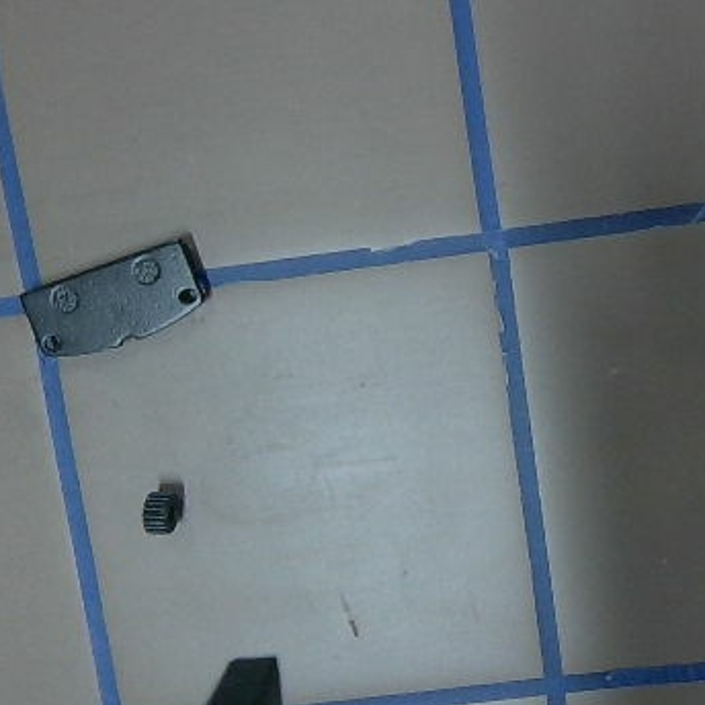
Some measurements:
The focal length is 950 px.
Q: Sideways, where's the small dark round bearing gear compared to the fingertips (millimetres)?
A: Should be 183 millimetres left.
Q: What's the depth of the small dark round bearing gear in this frame (millimetres)?
A: About 488 millimetres.
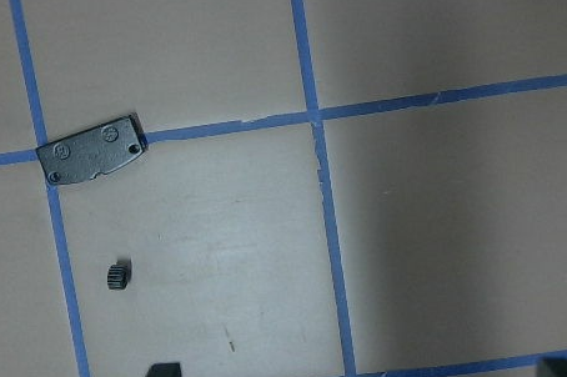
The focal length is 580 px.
Q: Sideways, where's the small dark round bearing gear compared to the fingertips (millimetres)?
A: Should be 180 millimetres left.
Q: What's the depth of the small dark round bearing gear in this frame (millimetres)?
A: About 504 millimetres.
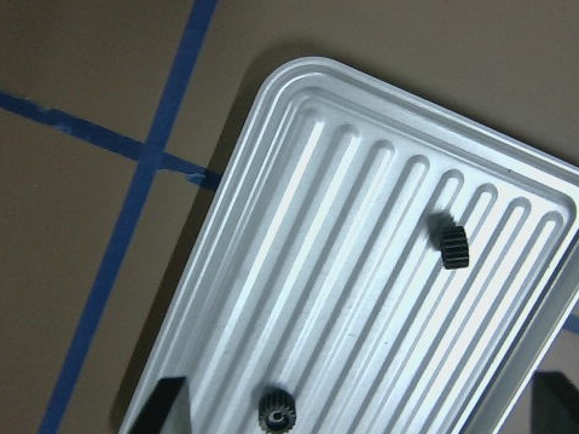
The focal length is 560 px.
Q: Sideways, where's the small dark round bearing gear at (277, 405) compared to the fingertips (millimetres)?
A: Should be 33 millimetres left.
Q: What's the depth of the ribbed silver tray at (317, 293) in this frame (millimetres)?
A: About 307 millimetres.
